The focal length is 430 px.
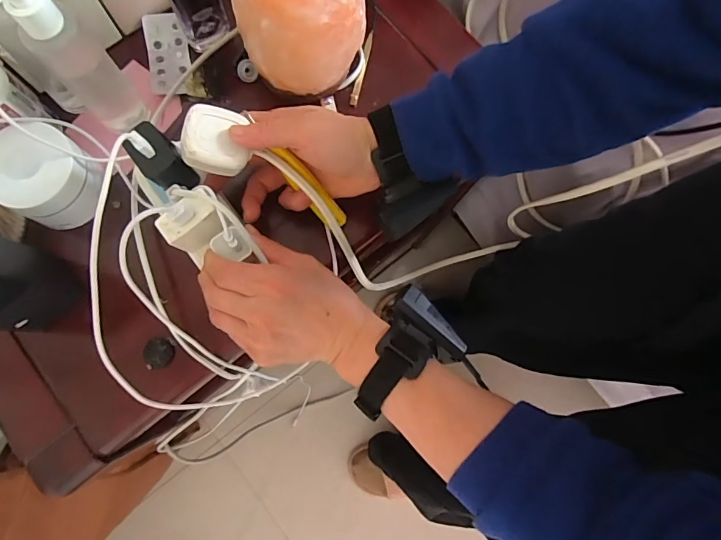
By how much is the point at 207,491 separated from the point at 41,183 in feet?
2.43

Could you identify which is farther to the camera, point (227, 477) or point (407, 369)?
point (227, 477)

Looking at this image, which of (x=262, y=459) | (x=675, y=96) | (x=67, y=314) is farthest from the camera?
(x=262, y=459)

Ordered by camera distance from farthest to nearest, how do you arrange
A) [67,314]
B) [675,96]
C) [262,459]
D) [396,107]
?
[262,459]
[67,314]
[396,107]
[675,96]

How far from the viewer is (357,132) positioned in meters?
0.33

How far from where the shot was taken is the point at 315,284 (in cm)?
32.4

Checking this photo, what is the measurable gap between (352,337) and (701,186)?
0.34m

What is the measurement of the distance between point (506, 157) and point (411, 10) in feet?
0.80

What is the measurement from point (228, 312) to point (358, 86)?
0.868 ft

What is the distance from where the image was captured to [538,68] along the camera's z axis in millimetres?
290

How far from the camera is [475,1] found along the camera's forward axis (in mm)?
500

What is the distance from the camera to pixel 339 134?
319 millimetres

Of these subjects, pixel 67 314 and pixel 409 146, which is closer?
pixel 409 146

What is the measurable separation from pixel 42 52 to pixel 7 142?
0.09 meters

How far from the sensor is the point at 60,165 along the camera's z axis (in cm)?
33.3

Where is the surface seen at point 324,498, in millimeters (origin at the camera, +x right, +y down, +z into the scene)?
(-73, 451, 848)

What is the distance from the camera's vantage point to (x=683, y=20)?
258mm

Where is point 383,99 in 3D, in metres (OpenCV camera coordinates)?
(0.022, -0.169, 0.434)

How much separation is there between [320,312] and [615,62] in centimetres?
24.2

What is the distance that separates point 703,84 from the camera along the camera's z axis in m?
0.27

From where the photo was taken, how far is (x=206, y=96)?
414 millimetres

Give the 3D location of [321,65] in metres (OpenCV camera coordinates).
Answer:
(-0.034, -0.172, 0.362)

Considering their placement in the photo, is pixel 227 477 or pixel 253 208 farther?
pixel 227 477
